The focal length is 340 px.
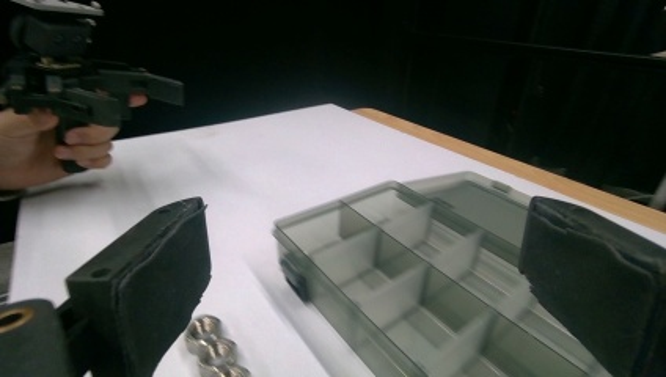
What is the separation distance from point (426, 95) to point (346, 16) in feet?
1.95

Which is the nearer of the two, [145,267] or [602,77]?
[145,267]

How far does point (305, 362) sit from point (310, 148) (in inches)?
13.09

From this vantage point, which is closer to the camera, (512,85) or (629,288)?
(629,288)

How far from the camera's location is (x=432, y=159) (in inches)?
18.85

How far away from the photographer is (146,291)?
6.1 cm

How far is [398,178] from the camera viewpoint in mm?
424

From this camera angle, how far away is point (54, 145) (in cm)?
33.4

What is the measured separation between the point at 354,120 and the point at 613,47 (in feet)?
5.46

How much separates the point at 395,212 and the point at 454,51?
134.1 centimetres

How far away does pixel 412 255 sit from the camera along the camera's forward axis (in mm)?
238

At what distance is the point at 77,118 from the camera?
272mm

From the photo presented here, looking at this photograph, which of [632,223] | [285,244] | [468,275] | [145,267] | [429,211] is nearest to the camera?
[145,267]

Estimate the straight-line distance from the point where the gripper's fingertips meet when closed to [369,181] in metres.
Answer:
0.30

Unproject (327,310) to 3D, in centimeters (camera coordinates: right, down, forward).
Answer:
(-0.3, 8.0, 22.5)

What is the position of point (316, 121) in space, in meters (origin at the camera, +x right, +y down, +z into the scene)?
(-0.028, -0.116, 0.598)

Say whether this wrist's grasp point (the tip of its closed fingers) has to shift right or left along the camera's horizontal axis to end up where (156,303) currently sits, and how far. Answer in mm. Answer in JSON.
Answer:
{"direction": "left", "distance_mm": 42}

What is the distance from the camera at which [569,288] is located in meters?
0.07

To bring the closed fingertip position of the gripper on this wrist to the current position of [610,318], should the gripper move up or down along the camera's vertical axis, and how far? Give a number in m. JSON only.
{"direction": "down", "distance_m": 0.018}

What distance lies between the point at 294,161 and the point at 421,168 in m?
0.17

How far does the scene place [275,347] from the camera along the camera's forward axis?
0.701ft

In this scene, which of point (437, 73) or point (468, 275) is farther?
point (437, 73)

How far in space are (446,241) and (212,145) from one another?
345 millimetres

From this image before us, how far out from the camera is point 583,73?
5.234 ft

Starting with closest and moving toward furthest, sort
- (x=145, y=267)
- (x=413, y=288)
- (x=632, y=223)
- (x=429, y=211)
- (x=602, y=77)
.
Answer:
1. (x=145, y=267)
2. (x=413, y=288)
3. (x=429, y=211)
4. (x=632, y=223)
5. (x=602, y=77)

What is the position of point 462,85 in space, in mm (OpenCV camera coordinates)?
(571, -451, 1494)

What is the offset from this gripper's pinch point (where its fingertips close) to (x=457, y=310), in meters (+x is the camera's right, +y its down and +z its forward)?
(0.071, 0.071, 0.103)
